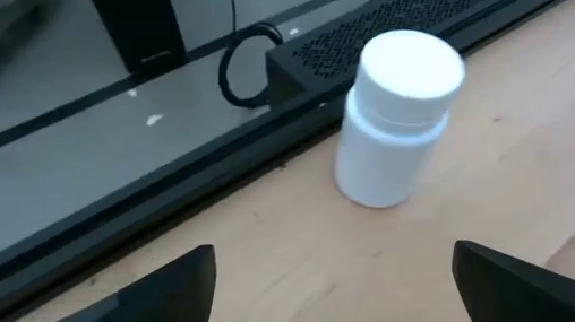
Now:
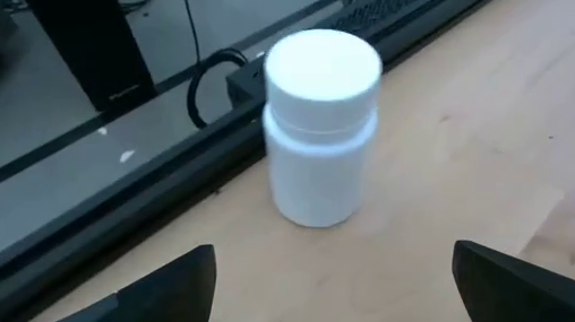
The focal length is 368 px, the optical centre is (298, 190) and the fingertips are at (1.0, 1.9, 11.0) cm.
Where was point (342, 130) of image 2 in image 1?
[419, 125]
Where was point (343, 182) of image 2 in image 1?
[406, 171]
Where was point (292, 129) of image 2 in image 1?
[374, 117]
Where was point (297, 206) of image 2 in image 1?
[359, 186]
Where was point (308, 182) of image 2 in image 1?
[376, 166]
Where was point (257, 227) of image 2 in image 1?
[318, 202]
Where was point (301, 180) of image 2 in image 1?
[370, 163]
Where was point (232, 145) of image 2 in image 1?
[306, 124]
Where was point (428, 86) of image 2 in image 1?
[484, 87]
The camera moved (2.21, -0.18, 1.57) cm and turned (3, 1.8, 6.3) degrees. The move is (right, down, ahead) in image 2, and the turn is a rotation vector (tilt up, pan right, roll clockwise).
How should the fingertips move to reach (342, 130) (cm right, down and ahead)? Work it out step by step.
Match in image 1: (419, 125)
Lens distortion: small
With the camera's turn undone = (419, 125) rotated by (-3, -1.8, -6.3) degrees = (399, 133)
Disparity in x = 399 - 342 = 57 px
Pixels from centre = 399 - 298 = 101 px
Depth = (focal length * move right - pixels from centre * move ahead) / disparity = (368 * 2.21 - 101 * 1.57) / 57 = (813.28 - 158.57) / 57 = 654.71 / 57 = 11.5 cm
Right of the camera = (x - centre x) * depth / focal length = (342 - 298) * 11.5 / 368 = 1.4 cm
Down from the camera = (y - centre y) * depth / focal length = (130 - 190) * 11.5 / 368 = -1.9 cm
From the fingertips = (right, down, depth) - fingertips = (1.4, -1.9, 11.5) - (1.0, 1.9, 11.0) = (0.4, -3.8, 0.5) cm
Between the fingers? no
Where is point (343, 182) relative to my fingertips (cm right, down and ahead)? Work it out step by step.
Match in image 1: (406, 171)
Lens distortion: small
With the camera's turn undone = (406, 171) rotated by (-3, -1.8, -6.3) degrees = (392, 179)
Disparity in x = 392 - 343 = 49 px
Pixels from centre = 392 - 298 = 94 px
Depth = (focal length * move right - pixels from centre * move ahead) / disparity = (368 * 2.21 - 94 * 1.57) / 49 = (813.28 - 147.58) / 49 = 665.7 / 49 = 13.6 cm
Right of the camera = (x - centre x) * depth / focal length = (343 - 298) * 13.6 / 368 = 1.7 cm
Down from the camera = (y - centre y) * depth / focal length = (182 - 190) * 13.6 / 368 = -0.3 cm
From the fingertips = (right, down, depth) - fingertips = (1.7, -0.3, 13.6) - (1.0, 1.9, 11.0) = (0.7, -2.2, 2.6) cm
Between the fingers? no
